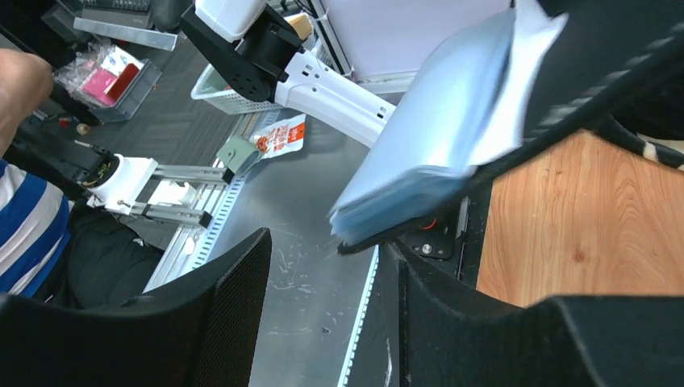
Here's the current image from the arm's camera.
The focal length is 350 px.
Q: how far away is pixel 276,326 from the camera in this shot
[m] Round it. Return JSON.
A: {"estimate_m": 0.55}
Q: how far away is pixel 42,266 from the camera in this shot
[m] Round it. Return JSON.
A: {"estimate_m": 0.77}
Q: how far away is pixel 392,90 from the camera in this shot
[m] Round it. Return JSON.
A: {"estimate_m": 0.74}
